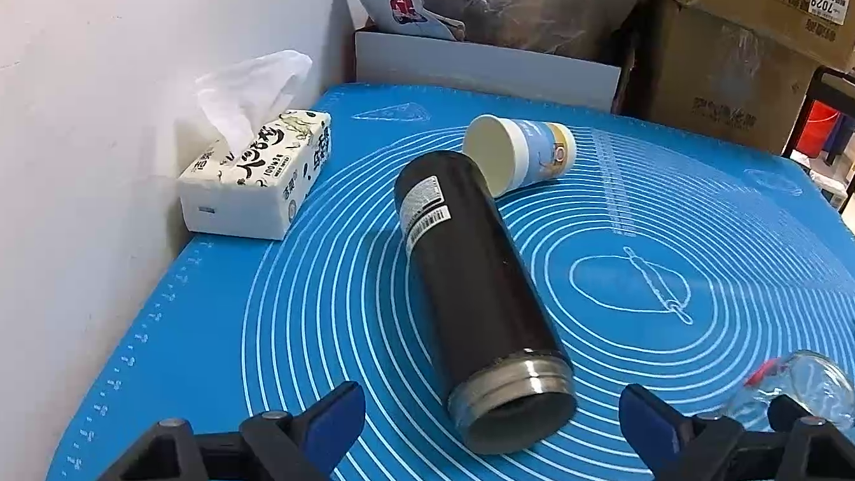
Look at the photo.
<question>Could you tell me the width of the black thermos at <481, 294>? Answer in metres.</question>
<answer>0.06 m</answer>
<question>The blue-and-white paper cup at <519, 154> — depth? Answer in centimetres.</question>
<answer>37 cm</answer>
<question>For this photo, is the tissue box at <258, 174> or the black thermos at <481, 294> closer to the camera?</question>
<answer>the black thermos</answer>
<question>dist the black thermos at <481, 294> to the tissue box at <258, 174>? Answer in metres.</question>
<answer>0.20 m</answer>
